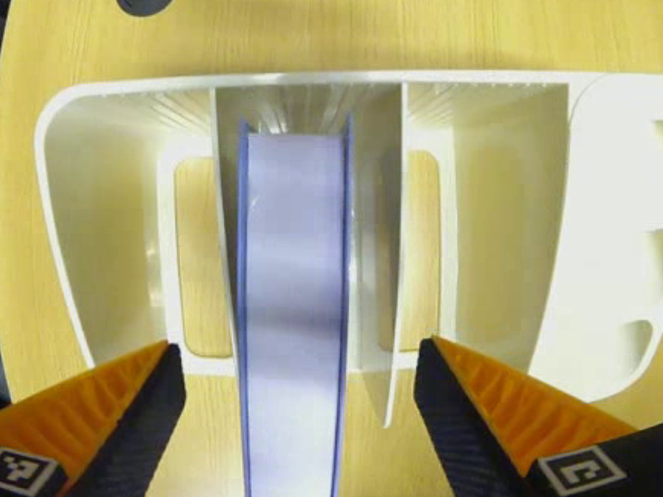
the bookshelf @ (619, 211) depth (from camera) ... 8.8 inches
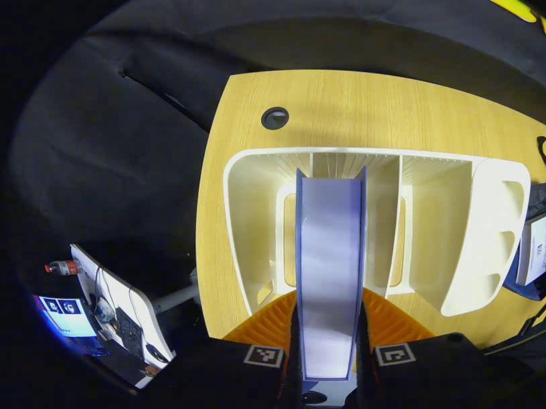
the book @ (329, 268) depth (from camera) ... 4.4 inches
